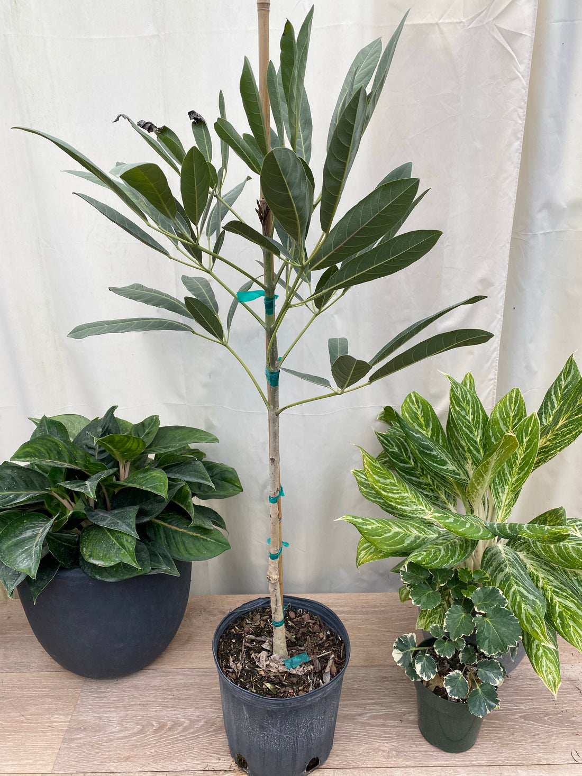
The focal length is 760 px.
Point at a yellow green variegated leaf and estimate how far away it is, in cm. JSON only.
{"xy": [516, 468], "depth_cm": 128.9}
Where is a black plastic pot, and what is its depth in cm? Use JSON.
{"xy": [108, 620], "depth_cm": 136.0}
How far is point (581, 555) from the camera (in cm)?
114.4
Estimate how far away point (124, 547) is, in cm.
128.4
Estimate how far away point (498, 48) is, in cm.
134.1
